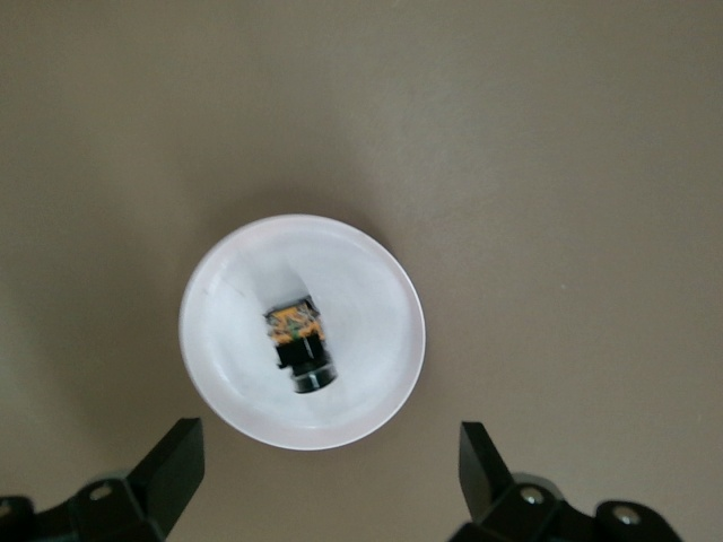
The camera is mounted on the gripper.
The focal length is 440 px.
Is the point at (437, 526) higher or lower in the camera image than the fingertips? lower
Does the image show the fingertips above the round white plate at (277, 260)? no
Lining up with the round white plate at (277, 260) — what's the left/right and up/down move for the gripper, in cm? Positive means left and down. 5.3, -5.0
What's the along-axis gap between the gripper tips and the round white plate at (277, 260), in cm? 17.4
